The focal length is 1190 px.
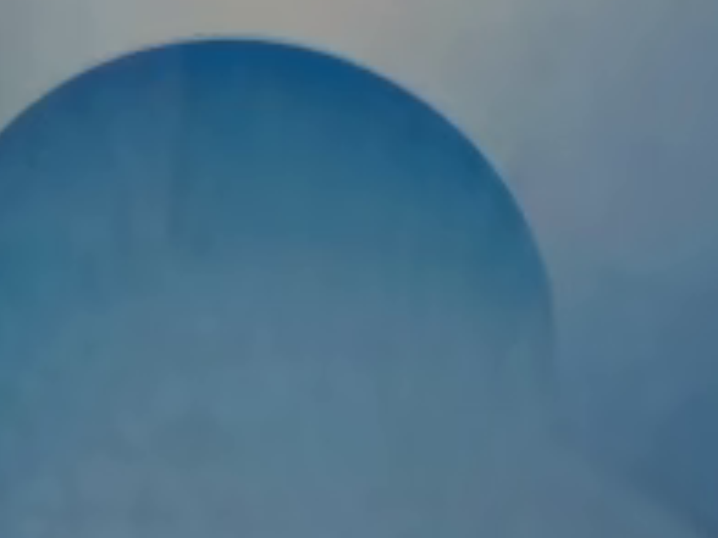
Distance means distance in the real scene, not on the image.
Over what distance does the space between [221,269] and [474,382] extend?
0.062 ft

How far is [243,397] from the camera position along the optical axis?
8.1 cm

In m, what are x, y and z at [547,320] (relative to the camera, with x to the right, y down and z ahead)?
(0.012, 0.003, 0.081)

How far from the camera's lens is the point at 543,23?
76 mm

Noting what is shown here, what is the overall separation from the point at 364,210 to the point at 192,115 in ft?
0.042

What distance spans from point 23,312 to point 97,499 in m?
0.014

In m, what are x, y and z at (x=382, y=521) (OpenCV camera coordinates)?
(0.001, 0.018, 0.084)

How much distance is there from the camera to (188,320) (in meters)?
0.080

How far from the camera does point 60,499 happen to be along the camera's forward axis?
82 mm

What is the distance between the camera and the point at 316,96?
0.250 feet

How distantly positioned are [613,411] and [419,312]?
0.59 inches

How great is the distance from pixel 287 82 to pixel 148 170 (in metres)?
0.011

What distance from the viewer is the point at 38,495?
82 millimetres

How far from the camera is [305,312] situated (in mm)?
80

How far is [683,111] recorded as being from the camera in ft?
0.255

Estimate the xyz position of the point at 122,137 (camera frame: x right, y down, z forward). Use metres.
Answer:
(-0.015, -0.008, 0.076)

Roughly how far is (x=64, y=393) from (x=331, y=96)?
0.027 meters

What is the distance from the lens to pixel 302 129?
0.077 metres
